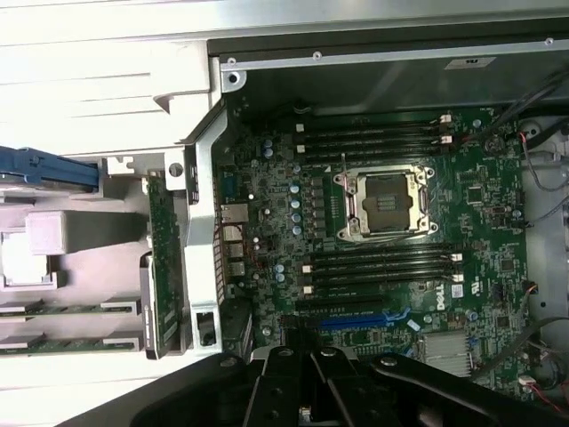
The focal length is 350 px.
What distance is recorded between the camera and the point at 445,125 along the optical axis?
33.6 cm

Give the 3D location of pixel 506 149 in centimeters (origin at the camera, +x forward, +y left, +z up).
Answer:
(35.3, -22.7, 7.0)

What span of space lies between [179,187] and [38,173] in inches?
4.42

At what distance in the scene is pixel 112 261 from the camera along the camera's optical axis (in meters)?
0.359

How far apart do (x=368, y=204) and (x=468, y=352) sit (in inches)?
7.13

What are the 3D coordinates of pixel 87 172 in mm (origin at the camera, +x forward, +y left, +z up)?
(309, 174, 41)

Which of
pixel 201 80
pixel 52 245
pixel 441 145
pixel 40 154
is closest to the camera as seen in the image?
pixel 201 80

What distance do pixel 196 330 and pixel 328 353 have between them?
11.7cm

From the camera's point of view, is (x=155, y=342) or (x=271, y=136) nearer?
(x=155, y=342)

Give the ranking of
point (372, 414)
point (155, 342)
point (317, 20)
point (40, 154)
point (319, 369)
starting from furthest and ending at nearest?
point (317, 20) > point (155, 342) > point (40, 154) > point (319, 369) > point (372, 414)

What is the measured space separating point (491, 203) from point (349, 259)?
0.510 ft

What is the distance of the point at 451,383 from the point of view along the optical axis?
0.293 ft

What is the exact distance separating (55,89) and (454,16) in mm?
430

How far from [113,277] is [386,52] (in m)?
0.324

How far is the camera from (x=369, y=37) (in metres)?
0.204

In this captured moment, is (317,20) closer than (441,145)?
No

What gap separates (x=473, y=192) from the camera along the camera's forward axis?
1.157ft

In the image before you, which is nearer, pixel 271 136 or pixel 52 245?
pixel 52 245

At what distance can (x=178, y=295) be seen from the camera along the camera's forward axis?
1.100ft

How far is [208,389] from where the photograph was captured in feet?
0.295

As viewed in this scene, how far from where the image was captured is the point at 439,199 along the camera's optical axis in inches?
13.87

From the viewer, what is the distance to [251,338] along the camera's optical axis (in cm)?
32.3

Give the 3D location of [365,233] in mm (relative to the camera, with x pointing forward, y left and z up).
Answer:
(348, -82, -15)
